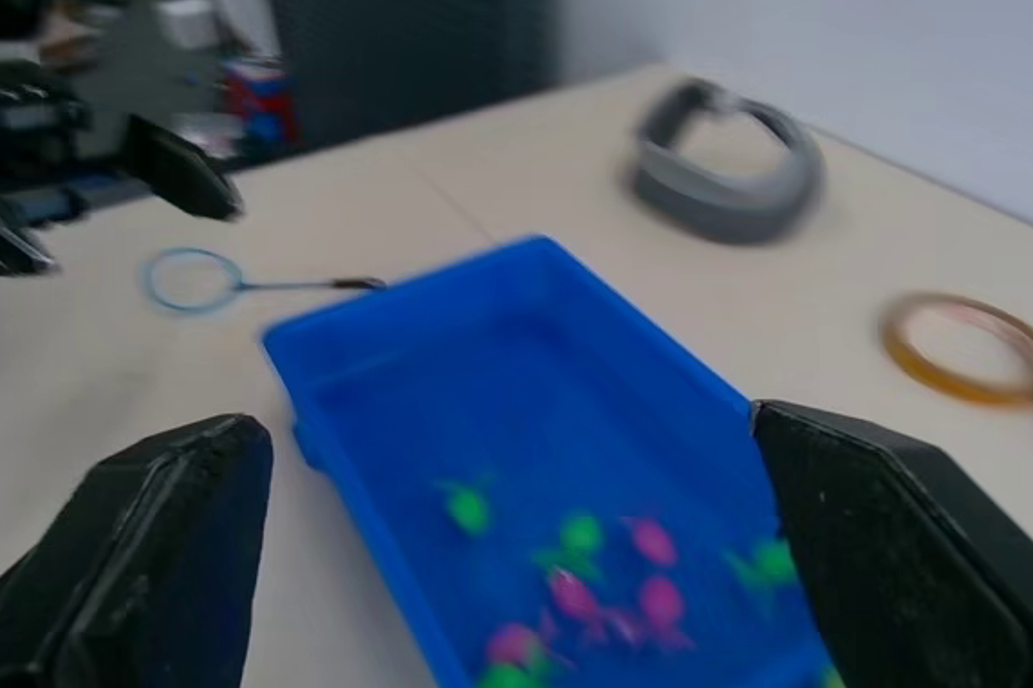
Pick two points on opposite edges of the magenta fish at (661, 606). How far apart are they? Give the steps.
True size ~ 3.2 cm
Endpoints: (655, 575), (670, 645)
Size in pixels = sqrt((670 - 655)**2 + (645 - 575)**2) = 72 px
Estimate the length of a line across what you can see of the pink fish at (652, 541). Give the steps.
True size ~ 2.9 cm
Endpoints: (634, 518), (672, 566)
Size in pixels = sqrt((672 - 634)**2 + (566 - 518)**2) = 61 px
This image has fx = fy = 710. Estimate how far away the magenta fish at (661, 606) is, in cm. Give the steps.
Distance from the camera = focal length * true size / size in pixels = 710 * 3.2 / 72 = 31.6 cm
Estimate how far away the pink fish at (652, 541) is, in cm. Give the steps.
Distance from the camera = focal length * true size / size in pixels = 710 * 2.9 / 61 = 33.8 cm
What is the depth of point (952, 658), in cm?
6.1
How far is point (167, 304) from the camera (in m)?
0.546
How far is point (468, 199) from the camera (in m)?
0.667
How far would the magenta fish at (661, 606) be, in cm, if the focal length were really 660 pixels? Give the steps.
Distance from the camera = focal length * true size / size in pixels = 660 * 3.2 / 72 = 29.3 cm
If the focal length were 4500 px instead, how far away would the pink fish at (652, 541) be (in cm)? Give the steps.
Distance from the camera = focal length * true size / size in pixels = 4500 * 2.9 / 61 = 213.9 cm
